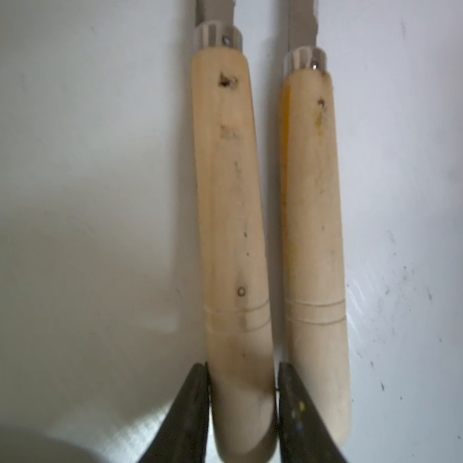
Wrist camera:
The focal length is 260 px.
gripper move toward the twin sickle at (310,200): right: 2.3 cm; up: 5.5 cm; forward: 2.5 cm
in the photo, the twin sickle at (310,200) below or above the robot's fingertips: above
